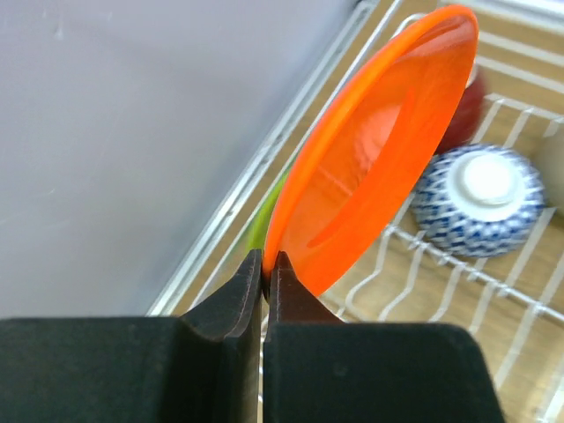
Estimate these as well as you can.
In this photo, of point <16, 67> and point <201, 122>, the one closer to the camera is point <16, 67>.
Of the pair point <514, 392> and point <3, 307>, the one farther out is point <514, 392>.
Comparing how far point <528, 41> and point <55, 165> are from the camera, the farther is point <528, 41>.
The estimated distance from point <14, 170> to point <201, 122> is 177 mm.
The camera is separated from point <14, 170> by 231 mm.
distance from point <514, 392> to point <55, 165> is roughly 437 mm
